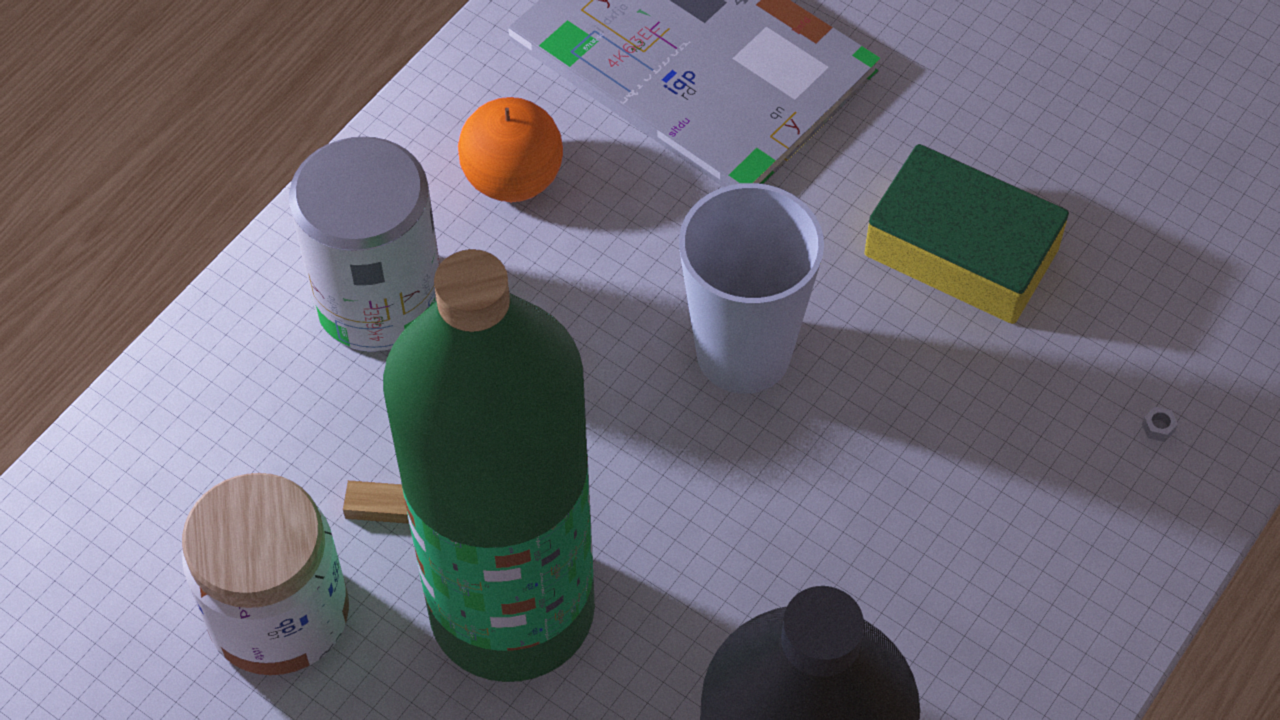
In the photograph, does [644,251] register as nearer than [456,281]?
No

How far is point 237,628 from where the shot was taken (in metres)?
1.092

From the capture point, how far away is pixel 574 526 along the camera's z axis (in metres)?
1.038

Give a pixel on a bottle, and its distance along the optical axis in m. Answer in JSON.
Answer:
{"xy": [494, 472], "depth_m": 0.950}

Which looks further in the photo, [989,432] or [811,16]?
[811,16]

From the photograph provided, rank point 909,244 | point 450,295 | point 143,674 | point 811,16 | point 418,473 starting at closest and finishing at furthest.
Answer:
point 450,295 < point 418,473 < point 143,674 < point 909,244 < point 811,16

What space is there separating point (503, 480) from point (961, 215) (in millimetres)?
401

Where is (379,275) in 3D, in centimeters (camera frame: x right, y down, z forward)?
(-13.9, -4.5, 117.9)

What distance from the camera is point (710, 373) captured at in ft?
4.025

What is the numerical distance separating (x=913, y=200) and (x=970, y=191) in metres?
0.033

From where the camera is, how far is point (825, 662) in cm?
81.5

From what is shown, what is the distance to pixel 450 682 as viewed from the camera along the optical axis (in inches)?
45.00

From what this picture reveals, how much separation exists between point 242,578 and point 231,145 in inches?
52.98

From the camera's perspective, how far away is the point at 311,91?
2.388m

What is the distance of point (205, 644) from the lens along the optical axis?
115.5 centimetres

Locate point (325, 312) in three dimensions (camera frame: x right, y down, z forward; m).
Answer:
(-0.175, -0.026, 1.226)

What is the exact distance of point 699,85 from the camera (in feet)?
4.362

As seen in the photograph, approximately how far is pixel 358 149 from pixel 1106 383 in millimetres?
433

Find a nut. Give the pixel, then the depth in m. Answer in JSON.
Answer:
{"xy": [1161, 416], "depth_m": 1.219}
